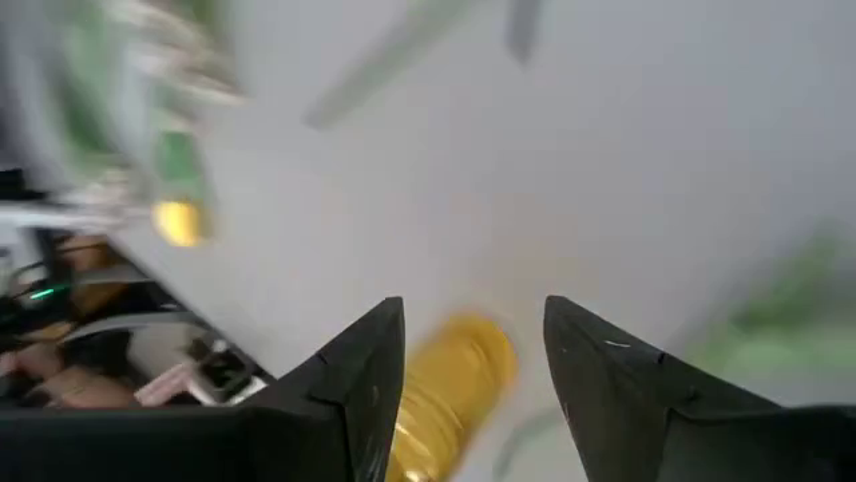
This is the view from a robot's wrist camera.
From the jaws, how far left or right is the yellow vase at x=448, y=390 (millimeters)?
left 2 millimeters

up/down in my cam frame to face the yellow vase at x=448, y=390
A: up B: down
B

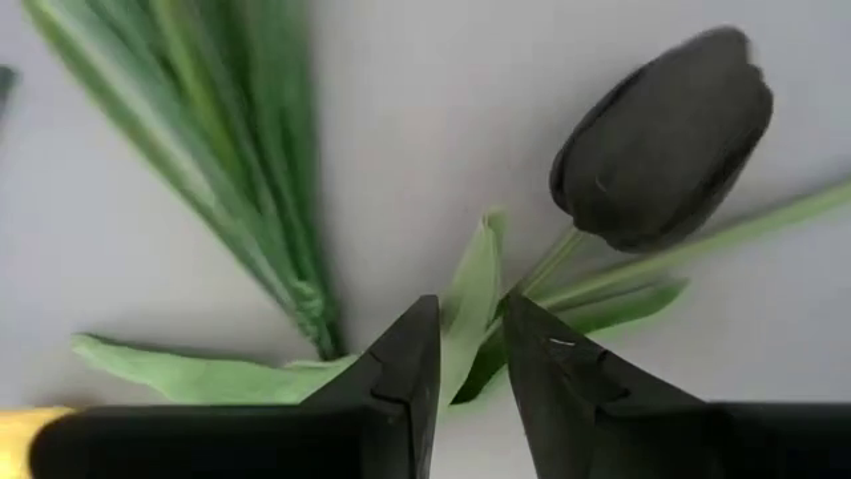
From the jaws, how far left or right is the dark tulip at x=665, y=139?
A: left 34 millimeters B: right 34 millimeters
B

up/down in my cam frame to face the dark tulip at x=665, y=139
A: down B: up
B

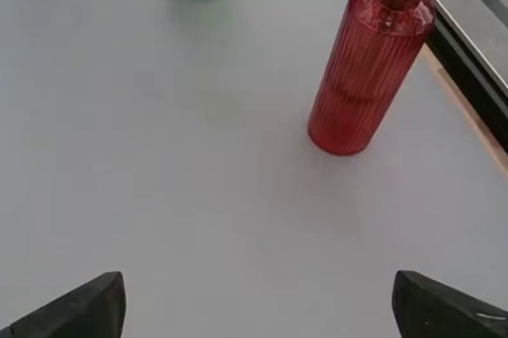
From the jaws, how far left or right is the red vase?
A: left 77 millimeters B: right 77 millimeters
B

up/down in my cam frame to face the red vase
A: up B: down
A

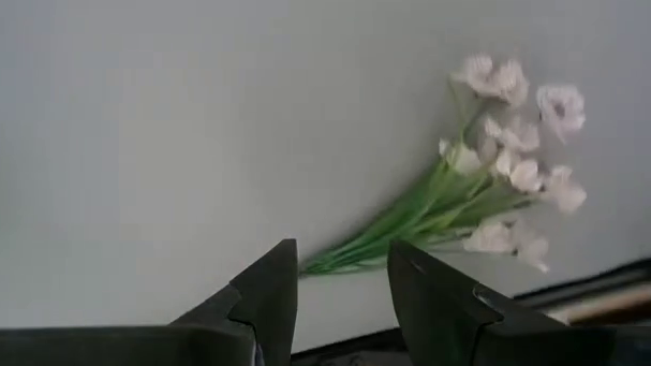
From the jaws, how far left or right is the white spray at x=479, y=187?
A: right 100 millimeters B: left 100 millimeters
A

